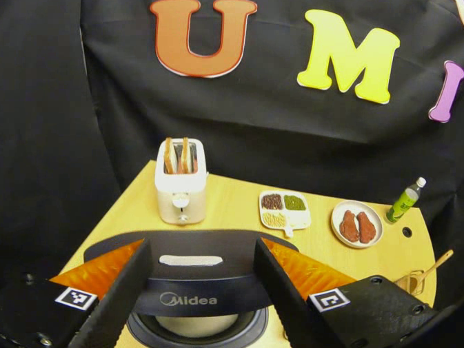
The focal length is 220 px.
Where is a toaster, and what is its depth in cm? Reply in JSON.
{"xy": [182, 191], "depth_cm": 44.7}
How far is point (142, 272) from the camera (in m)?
0.115
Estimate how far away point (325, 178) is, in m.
0.751
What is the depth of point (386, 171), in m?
0.658
